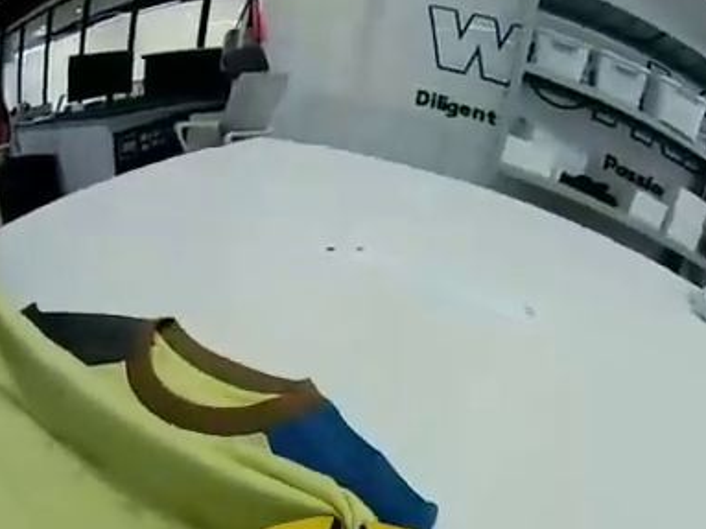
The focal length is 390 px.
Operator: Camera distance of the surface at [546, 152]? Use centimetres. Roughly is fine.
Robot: 177cm.
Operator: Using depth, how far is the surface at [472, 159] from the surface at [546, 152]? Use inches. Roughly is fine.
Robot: 28in.
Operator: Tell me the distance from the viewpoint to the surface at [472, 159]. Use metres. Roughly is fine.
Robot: 2.46m.
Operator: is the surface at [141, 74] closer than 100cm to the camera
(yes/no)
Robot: No.
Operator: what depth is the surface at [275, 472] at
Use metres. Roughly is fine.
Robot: 0.12m.
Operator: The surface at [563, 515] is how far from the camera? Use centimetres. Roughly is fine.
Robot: 17cm.
